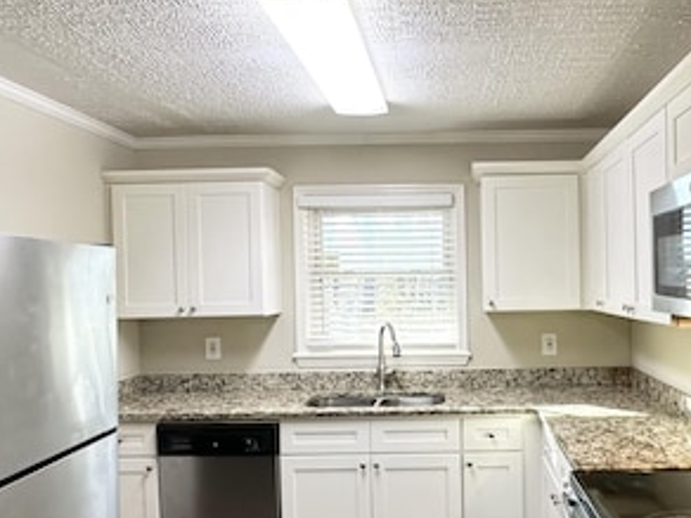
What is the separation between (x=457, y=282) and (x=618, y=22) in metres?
2.04

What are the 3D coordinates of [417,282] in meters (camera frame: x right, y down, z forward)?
(0.44, 0.14, 4.29)

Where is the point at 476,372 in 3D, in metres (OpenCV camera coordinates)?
(0.77, 0.66, 4.17)

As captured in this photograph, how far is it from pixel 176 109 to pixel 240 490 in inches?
75.2

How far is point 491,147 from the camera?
166 inches

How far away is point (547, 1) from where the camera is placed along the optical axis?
7.39ft

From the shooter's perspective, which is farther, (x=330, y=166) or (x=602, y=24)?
(x=330, y=166)

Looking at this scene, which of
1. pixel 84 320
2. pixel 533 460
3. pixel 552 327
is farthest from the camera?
pixel 552 327

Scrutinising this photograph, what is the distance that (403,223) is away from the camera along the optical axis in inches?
170

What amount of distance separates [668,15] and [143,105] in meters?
2.45

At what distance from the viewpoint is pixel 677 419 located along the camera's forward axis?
10.2ft

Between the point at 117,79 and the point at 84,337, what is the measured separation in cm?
147

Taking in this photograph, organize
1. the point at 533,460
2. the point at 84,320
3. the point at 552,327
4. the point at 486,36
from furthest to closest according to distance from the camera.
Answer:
the point at 552,327
the point at 533,460
the point at 486,36
the point at 84,320

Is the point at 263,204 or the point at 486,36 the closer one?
the point at 486,36

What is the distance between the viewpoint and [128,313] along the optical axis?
413cm

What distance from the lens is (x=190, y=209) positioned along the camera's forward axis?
164 inches

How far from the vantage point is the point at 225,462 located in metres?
3.73

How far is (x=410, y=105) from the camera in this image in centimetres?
357

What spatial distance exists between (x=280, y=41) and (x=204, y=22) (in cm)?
28

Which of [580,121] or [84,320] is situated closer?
[84,320]

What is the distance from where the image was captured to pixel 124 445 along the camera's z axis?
150 inches

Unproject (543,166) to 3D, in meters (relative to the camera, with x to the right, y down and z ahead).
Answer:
(1.08, -0.50, 3.87)

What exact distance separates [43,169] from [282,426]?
165cm
